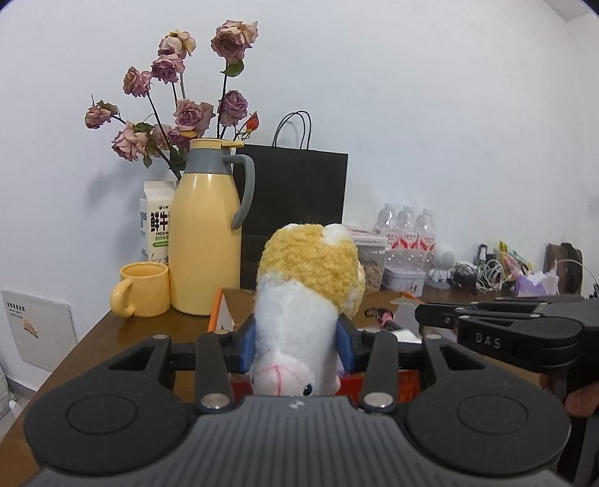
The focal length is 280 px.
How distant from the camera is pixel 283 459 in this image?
4.1cm

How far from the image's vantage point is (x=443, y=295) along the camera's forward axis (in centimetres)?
69.6

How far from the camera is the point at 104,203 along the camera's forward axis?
64.3 centimetres

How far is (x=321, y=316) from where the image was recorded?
0.413 feet

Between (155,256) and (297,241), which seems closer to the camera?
(297,241)

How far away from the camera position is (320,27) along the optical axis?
0.612m

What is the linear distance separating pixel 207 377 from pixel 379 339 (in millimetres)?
63

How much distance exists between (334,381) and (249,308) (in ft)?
1.087

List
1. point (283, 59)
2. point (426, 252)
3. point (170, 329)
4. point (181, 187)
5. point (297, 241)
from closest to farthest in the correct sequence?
1. point (297, 241)
2. point (170, 329)
3. point (181, 187)
4. point (283, 59)
5. point (426, 252)

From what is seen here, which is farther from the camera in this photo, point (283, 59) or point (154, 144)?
point (283, 59)

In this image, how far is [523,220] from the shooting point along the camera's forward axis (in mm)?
842

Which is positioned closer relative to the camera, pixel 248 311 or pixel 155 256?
pixel 248 311

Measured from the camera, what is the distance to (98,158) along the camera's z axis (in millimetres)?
612

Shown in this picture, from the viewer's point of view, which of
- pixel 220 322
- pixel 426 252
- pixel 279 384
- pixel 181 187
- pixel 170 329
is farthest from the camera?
pixel 426 252

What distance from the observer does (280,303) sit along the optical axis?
0.410 feet

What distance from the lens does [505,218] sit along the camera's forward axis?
0.825 m

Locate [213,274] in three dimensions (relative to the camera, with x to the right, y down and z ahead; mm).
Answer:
(-147, 42, 470)

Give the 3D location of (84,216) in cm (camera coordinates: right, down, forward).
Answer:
(-62.2, -9.8, 63.9)

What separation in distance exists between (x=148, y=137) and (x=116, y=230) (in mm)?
308

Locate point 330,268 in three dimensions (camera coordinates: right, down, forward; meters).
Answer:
(0.015, 0.009, 0.132)

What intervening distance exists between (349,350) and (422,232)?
73.0 centimetres

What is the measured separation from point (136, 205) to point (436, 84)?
0.958 meters

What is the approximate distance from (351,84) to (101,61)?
2.486ft
